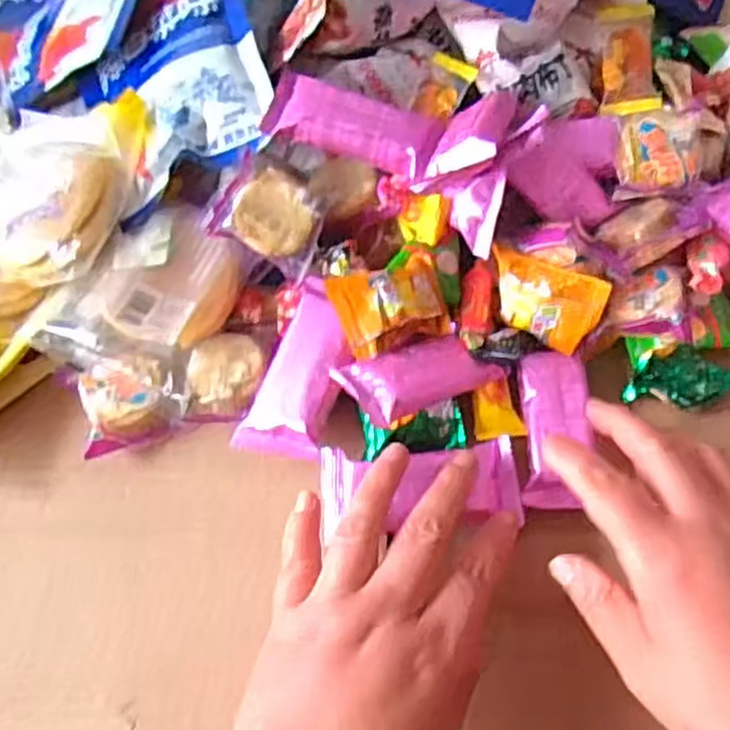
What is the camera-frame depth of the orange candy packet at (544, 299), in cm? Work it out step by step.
Opposite edges: (491, 253), (611, 294)
Actual size across the line of sight ≈ 6.7 cm
Apparent size = √((611 − 491)² + (294 − 253)²) = 127 px
Focal length ≈ 710 px
Distance = focal length × actual size ÷ apparent size = 710 × 6.7 ÷ 127 = 37.5 cm
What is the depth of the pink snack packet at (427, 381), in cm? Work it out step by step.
Opposite edges: (370, 420), (498, 366)
Actual size across the line of sight ≈ 6.9 cm
Apparent size = √((498 − 370)² + (420 − 366)²) = 139 px
Distance = focal length × actual size ÷ apparent size = 710 × 6.9 ÷ 139 = 35.2 cm
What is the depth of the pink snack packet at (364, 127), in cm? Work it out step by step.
Opposite edges: (273, 100), (433, 152)
Actual size across the line of sight ≈ 8.7 cm
Apparent size = √((433 − 273)² + (152 − 100)²) = 168 px
Distance = focal length × actual size ÷ apparent size = 710 × 8.7 ÷ 168 = 36.8 cm
